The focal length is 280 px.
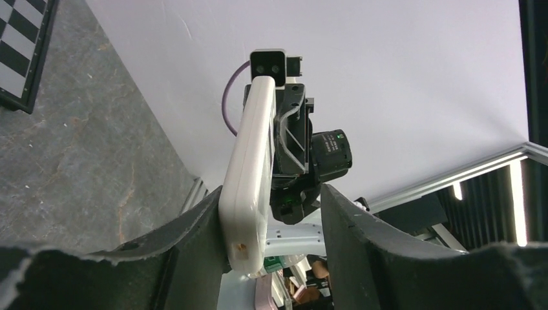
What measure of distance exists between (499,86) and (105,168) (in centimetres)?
95.4

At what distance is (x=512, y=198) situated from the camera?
91.80 inches

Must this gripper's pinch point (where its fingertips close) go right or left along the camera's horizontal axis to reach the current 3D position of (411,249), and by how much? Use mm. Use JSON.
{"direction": "right", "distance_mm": 34}

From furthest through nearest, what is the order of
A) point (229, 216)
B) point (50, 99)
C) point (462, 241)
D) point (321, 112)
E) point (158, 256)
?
1. point (462, 241)
2. point (321, 112)
3. point (50, 99)
4. point (229, 216)
5. point (158, 256)

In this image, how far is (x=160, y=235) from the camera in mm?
83

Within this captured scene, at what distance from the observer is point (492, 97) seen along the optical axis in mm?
759

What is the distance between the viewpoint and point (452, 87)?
0.744 m

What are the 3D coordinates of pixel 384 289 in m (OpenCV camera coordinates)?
(0.022, 0.028, 0.058)

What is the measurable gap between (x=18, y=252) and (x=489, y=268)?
0.057 meters

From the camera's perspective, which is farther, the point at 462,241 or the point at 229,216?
the point at 462,241

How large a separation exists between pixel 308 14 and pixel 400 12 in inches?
8.77

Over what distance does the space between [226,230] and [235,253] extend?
0.014 meters

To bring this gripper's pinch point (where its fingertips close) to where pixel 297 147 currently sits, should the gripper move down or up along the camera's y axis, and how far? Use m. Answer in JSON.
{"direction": "up", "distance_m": 0.027}

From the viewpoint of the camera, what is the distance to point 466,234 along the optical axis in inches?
153.66

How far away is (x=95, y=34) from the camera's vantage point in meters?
0.582

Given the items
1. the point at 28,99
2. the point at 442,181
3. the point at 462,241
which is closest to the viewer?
the point at 28,99

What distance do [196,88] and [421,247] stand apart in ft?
2.341

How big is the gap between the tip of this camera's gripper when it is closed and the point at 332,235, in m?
0.049

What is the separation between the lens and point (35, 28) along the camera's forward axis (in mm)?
404

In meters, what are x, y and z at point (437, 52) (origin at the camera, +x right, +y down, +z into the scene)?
(0.407, -0.264, 0.707)

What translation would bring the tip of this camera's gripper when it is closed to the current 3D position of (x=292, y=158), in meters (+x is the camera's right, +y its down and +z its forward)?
(0.014, -0.016, 0.090)

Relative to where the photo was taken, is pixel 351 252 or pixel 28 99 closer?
pixel 351 252

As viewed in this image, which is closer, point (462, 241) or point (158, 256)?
point (158, 256)

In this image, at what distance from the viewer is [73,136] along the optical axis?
0.422 m

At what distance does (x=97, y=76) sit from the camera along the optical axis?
535mm

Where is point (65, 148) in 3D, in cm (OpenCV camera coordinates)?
(-30.8, -1.1, 40.0)

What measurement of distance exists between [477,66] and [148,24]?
0.835 m
